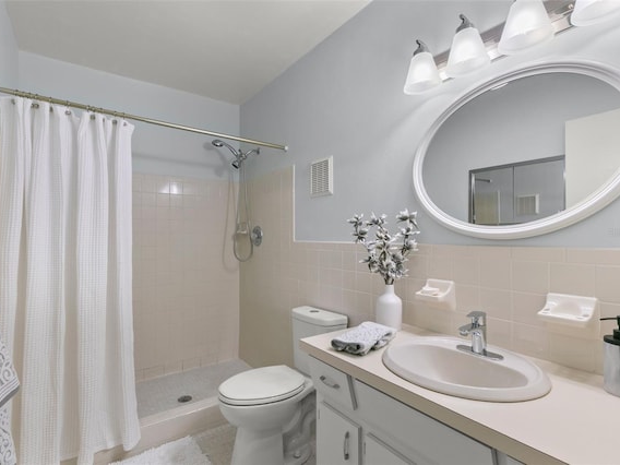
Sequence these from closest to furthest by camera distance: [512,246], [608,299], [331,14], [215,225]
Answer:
[608,299] → [512,246] → [331,14] → [215,225]

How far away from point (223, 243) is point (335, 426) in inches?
76.8

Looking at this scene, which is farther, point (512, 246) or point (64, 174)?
point (64, 174)

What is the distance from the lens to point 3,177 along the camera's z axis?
4.60 ft

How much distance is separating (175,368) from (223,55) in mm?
2411

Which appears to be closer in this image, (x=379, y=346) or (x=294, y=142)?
(x=379, y=346)

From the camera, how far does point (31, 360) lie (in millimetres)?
1403

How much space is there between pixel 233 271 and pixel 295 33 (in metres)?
1.93

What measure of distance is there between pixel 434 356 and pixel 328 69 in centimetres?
168

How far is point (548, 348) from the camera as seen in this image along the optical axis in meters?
1.05

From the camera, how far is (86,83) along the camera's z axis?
2194 mm

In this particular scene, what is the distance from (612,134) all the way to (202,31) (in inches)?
78.7

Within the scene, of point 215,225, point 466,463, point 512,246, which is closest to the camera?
point 466,463

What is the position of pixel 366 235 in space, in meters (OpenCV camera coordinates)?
(0.27, 0.01, 1.54)

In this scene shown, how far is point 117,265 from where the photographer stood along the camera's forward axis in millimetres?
1666

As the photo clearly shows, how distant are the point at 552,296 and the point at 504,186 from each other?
405 millimetres

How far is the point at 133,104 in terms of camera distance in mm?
2377

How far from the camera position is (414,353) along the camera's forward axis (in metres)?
1.17

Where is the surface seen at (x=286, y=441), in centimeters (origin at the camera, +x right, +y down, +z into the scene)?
(-13, 111, 164)

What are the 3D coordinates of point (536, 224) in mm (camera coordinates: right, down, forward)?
(749, -27, 1063)

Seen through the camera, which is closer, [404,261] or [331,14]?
[404,261]

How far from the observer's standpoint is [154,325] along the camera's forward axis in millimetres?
2422

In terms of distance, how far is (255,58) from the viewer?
2133mm
